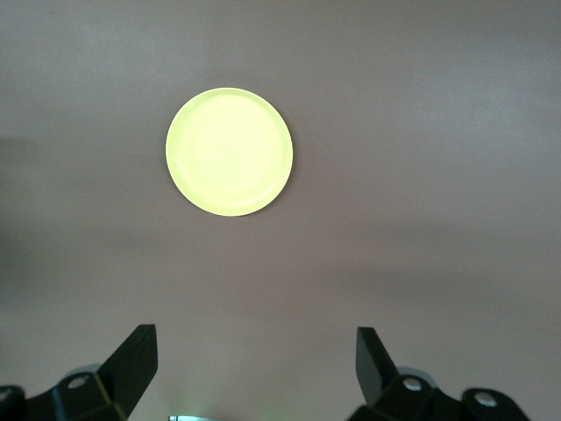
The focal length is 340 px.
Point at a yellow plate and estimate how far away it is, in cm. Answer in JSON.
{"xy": [229, 145], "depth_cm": 50.6}
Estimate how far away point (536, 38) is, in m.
0.470
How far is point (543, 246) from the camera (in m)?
0.537
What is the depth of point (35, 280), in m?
0.564
